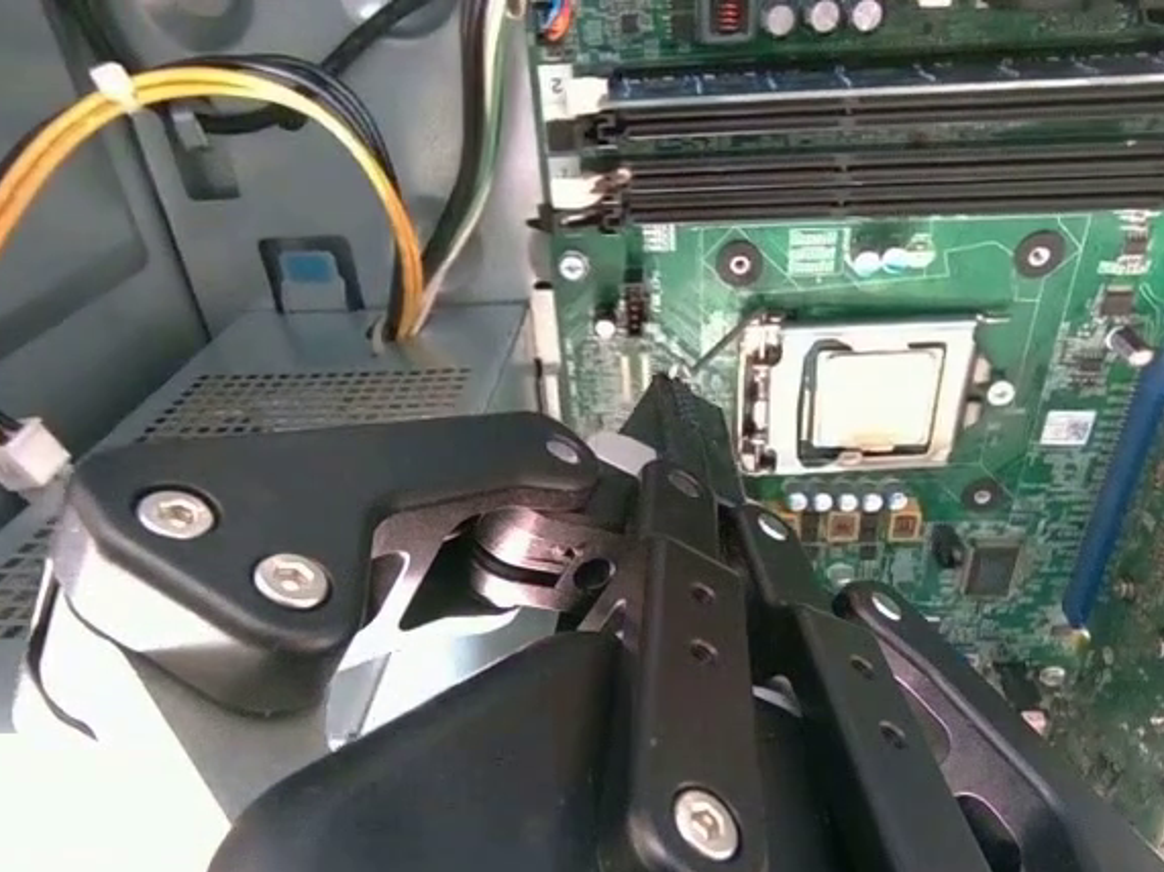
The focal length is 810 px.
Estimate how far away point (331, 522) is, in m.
0.08
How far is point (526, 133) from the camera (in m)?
0.20
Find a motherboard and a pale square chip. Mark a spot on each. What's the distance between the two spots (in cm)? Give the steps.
Motherboard: at (946, 239), depth ≈ 20.5 cm
Pale square chip: at (873, 398), depth ≈ 22.4 cm
Gap across the image ≈ 4.1 cm
Depth gap = 22.4 − 20.5 = 1.9 cm
Distance = √(gap across the image² + depth gap²) = √(4.1² + 1.9²) = 4.5 cm
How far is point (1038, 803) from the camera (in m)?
0.10
